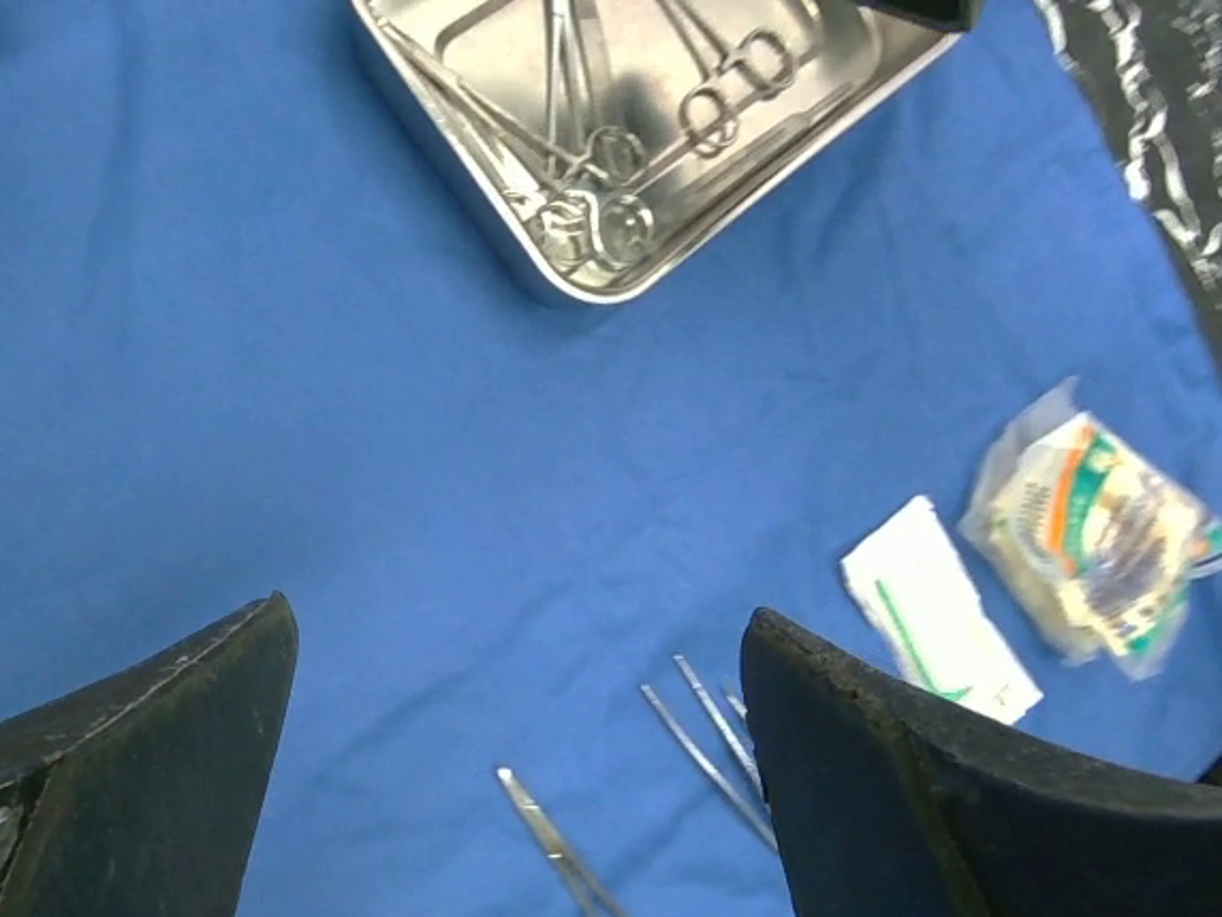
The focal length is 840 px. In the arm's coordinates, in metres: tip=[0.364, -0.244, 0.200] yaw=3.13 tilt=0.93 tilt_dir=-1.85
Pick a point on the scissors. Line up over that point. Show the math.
Scissors: pixel (588, 892)
Where the gripper would land: (363, 574)
Error right in the image ≈ 0.093 m
Error up in the image ≈ -0.133 m
Image right, in the arm's axes = (cos(yaw), sin(yaw)) = (cos(3.13), sin(3.13)) = (-1.000, 0.012)
Image up, in the arm's axes = (-sin(yaw), cos(yaw)) = (-0.012, -1.000)
Move = error right × image right + error up × image up = 0.093 × (-1.000, 0.012) + (-0.133) × (-0.012, -1.000) = (-0.091, 0.134) m
Target = tip + move = (0.364, -0.244) + (-0.091, 0.134) = (0.273, -0.110) m
Distance to move = √((-0.091)² + 0.134²) = 0.162 m
Lined up before moving (within 0.02 m)? 0.162 ≥ 0.02, so no
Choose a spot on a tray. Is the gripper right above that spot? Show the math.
Tray: pixel (603, 129)
Where the gripper would land: (363, 574)
Error right in the image ≈ 0.097 m
Error up in the image ≈ 0.184 m
Image right, in the arm's axes = (cos(yaw), sin(yaw)) = (cos(3.13), sin(3.13)) = (-1.000, 0.012)
Image up, in the arm's axes = (-sin(yaw), cos(yaw)) = (-0.012, -1.000)
Move = error right × image right + error up × image up = 0.097 × (-1.000, 0.012) + 0.184 × (-0.012, -1.000) = (-0.099, -0.183) m
Target = tip + move = (0.364, -0.244) + (-0.099, -0.183) = (0.265, -0.427) m
Distance to move = √((-0.099)² + (-0.183)²) = 0.208 m
Lined up (within 0.02 m)? 0.208 ≥ 0.02, so no
